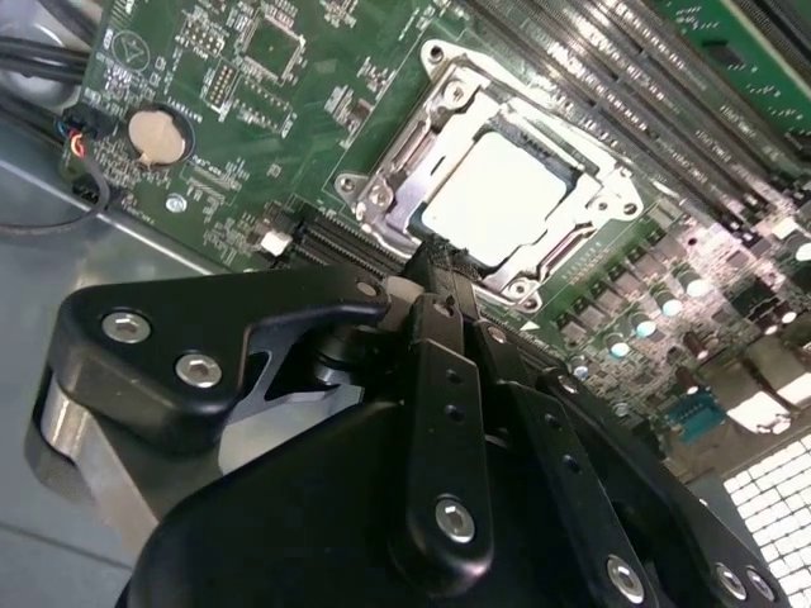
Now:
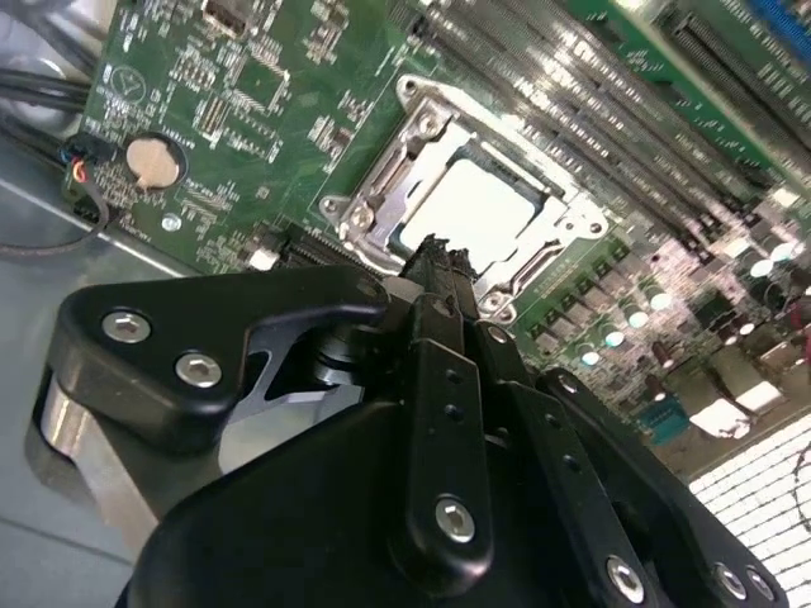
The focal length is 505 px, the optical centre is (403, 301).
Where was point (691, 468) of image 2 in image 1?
[724, 466]
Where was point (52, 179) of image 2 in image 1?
[49, 155]
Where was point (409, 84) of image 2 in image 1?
[435, 50]
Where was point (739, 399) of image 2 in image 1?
[780, 392]
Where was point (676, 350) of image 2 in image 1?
[709, 340]
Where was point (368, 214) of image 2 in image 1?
[387, 193]
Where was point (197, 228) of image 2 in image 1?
[203, 209]
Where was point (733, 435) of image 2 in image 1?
[771, 430]
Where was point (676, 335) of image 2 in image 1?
[710, 324]
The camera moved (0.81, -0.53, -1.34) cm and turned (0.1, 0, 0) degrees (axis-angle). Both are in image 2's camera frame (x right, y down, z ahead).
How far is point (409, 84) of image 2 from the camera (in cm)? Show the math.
Match in image 1: (435, 50)
Lens distortion: small
With the camera's turn undone = (435, 50) rotated by (-0.1, 0, 0) degrees = (435, 51)
Shift in y = 51 - 84 = -33 px
Pixels from centre = 51 - 301 = -250 px
Depth = (focal length × move down - pixels from centre × move ahead) / shift = (505 × (-0.53) - (-250) × (-1.34)) / (-33) = (-267.65 - 335) / (-33) = -602.65 / (-33) = 18.3 cm
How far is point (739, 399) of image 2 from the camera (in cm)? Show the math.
Match in image 1: (780, 392)
Lens distortion: small
With the camera's turn undone = (780, 392) rotated by (-0.1, 0, 0) degrees = (780, 393)
Shift in x = 780 - 739 = 41 px
Pixels from centre = 780 - 403 = 377 px
Depth = (focal length × move right - pixels from centre × move ahead) / shift = (505 × 0.81 - 377 × (-1.34)) / 41 = (409.05 - (-505.18)) / 41 = 914.23 / 41 = 22.3 cm
